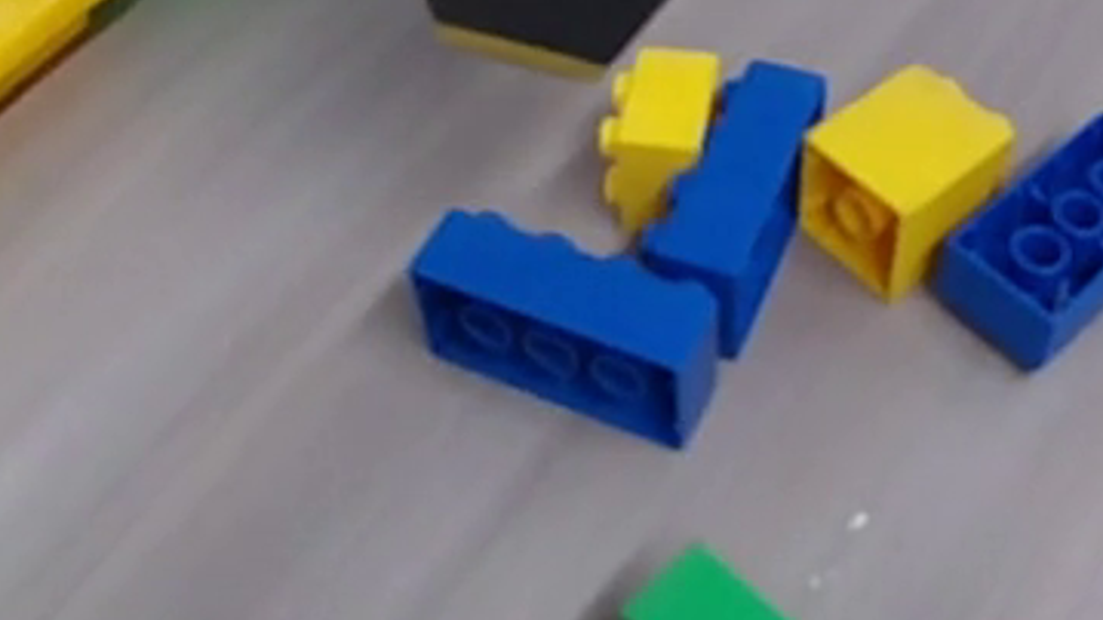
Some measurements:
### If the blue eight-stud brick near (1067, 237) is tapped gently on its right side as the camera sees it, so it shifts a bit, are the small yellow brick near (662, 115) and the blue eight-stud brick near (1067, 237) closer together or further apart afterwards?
closer together

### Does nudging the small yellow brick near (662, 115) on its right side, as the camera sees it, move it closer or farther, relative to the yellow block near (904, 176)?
farther

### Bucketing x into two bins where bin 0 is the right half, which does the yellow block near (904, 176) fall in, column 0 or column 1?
column 0

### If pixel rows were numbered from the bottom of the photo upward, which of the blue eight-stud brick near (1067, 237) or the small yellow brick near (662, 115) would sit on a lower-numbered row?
the blue eight-stud brick

